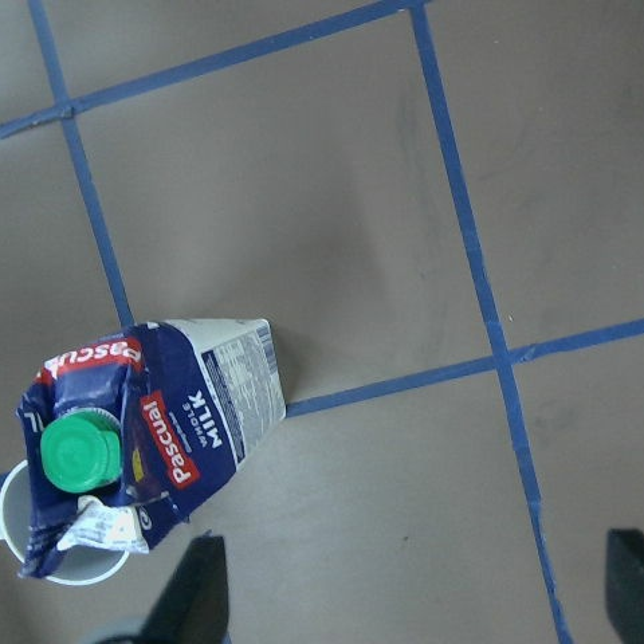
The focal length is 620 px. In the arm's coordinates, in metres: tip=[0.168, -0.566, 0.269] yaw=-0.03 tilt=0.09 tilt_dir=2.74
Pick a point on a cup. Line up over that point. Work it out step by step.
Cup: pixel (85, 566)
Where the gripper would land: (418, 375)
Error right in the image: about -0.199 m
Error up in the image: about -0.099 m
Image right, in the arm's axes = (cos(yaw), sin(yaw)) = (cos(-0.03), sin(-0.03)) = (1.000, -0.030)
Image up, in the arm's axes = (-sin(yaw), cos(yaw)) = (0.030, 1.000)
Move = error right * image right + error up * image up = -0.199 * (1.000, -0.030) + (-0.099) * (0.030, 1.000) = (-0.202, -0.093) m
New position = tip + move = (0.168, -0.566) + (-0.202, -0.093) = (-0.034, -0.659) m
Distance to move = sqrt((-0.202)^2 + (-0.093)^2) = 0.222 m
Lined up before the move (within 0.02 m)? 0.222 >= 0.02, so no
